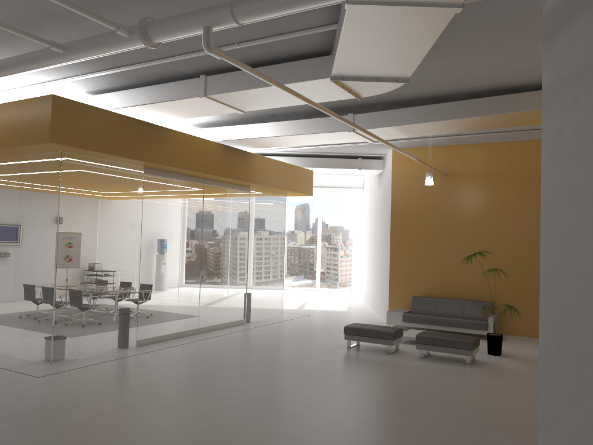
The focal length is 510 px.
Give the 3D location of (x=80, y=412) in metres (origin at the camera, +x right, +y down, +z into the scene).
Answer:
(-2.43, 2.14, 5.77)

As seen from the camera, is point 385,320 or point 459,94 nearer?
point 459,94

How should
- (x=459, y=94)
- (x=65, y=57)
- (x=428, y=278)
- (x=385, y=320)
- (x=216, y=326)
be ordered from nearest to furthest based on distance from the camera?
(x=65, y=57), (x=459, y=94), (x=216, y=326), (x=428, y=278), (x=385, y=320)

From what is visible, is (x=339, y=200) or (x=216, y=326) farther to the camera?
(x=339, y=200)

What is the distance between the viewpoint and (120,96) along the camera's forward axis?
849 cm

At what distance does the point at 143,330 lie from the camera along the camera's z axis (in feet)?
31.2

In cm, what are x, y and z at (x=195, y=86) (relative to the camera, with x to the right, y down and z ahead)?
(-152, -204, 770)

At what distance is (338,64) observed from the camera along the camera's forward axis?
6094mm

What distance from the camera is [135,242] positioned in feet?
30.5

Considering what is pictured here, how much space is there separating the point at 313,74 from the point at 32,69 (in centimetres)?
343

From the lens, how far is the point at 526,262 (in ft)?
38.4

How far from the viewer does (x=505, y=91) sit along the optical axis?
325 inches

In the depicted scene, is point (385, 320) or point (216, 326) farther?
point (385, 320)

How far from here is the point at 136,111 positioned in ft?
28.4

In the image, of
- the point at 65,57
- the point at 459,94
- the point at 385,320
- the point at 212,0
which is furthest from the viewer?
the point at 385,320

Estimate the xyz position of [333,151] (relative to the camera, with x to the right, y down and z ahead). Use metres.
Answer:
(1.01, -1.94, 14.05)

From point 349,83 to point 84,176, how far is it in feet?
15.0

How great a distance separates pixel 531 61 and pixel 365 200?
11467mm

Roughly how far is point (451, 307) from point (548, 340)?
7178 mm

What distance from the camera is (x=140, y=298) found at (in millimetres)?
9422

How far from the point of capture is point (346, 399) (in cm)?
657

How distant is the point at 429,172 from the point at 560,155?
5851mm

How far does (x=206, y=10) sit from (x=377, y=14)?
157 centimetres
